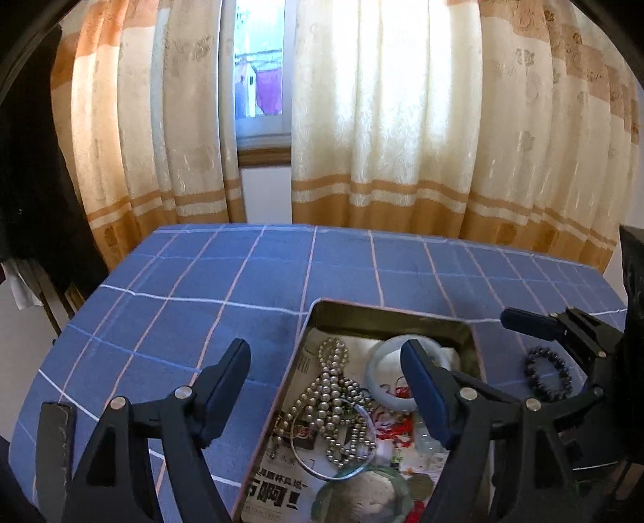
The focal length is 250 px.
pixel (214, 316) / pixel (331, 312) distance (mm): 130
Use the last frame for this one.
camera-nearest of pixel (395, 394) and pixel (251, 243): pixel (395, 394)
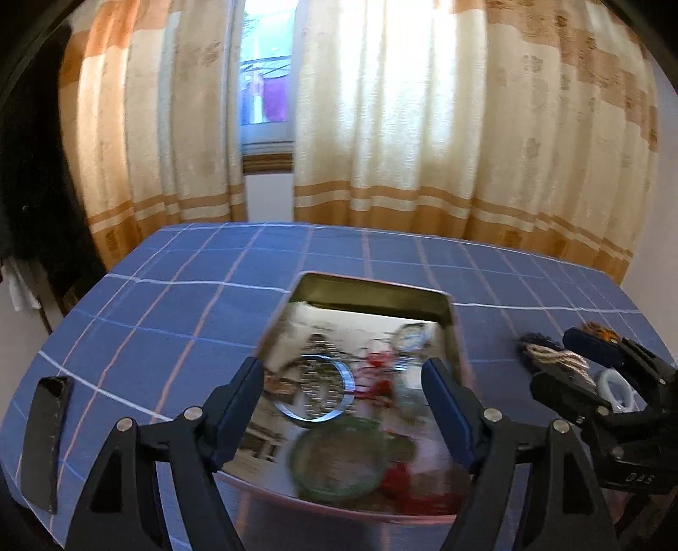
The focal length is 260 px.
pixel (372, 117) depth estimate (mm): 561
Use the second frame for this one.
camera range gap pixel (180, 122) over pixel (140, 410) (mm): 349
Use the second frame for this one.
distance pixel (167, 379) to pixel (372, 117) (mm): 690
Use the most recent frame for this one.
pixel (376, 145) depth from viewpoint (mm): 621
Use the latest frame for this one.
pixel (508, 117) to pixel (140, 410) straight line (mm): 1034
